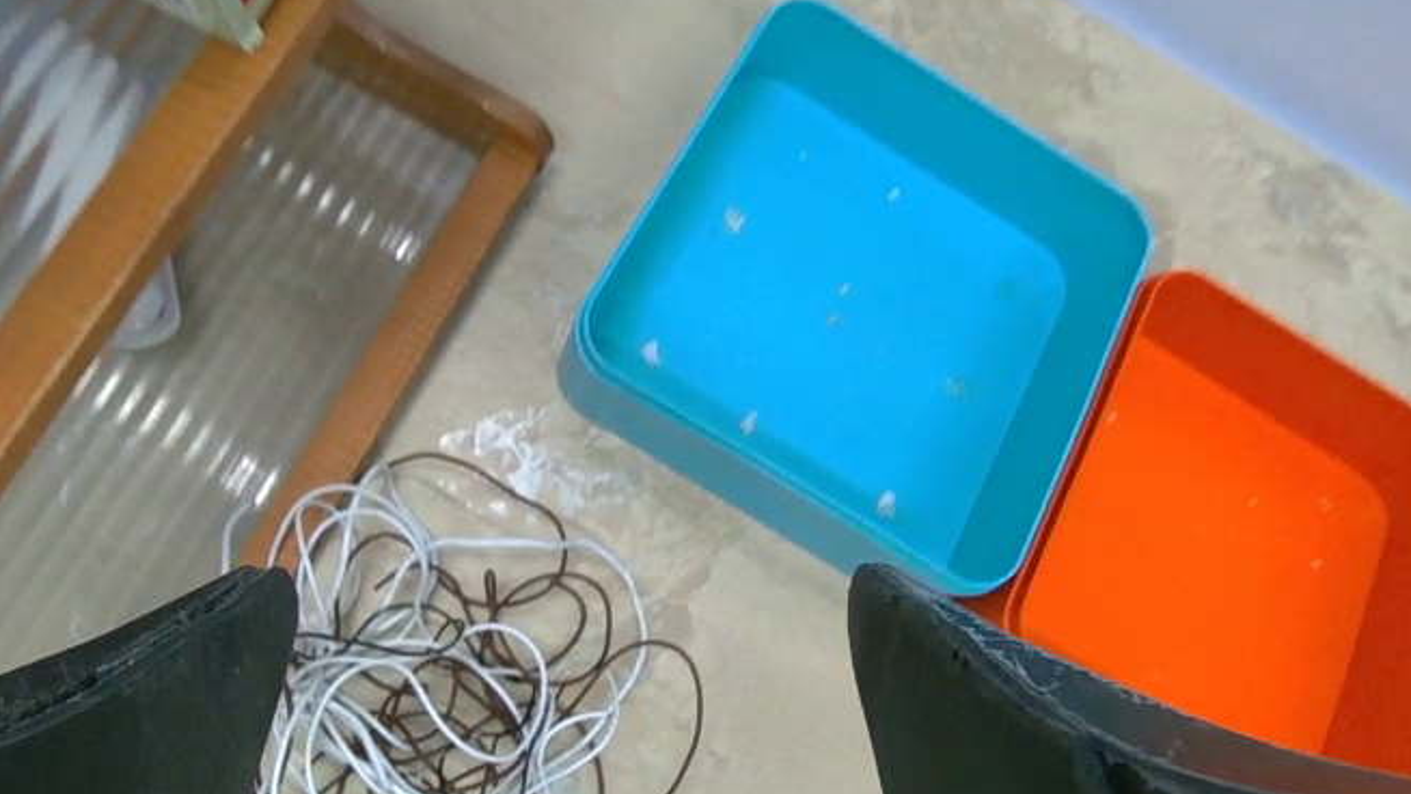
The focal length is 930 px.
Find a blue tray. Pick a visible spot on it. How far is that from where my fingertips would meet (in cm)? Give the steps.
Where the fingertips would meet: at (567, 586), depth ≈ 14.8 cm
Blue tray: at (846, 329), depth ≈ 40.2 cm
Ahead = object depth − fingertip depth = 40.2 − 14.8 = 25.4 cm
Right of the fingertips ≈ 10.8 cm
Down from the fingertips ≈ -6.9 cm
Distance = √(ahead² + right² + down²) = √(25.4² + 10.8² + (-6.9)²) = 28.5 cm
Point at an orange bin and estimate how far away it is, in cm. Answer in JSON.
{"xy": [1265, 570], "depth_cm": 41.3}
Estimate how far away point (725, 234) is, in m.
0.402
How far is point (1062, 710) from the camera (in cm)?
8.7
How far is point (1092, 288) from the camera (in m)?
0.399
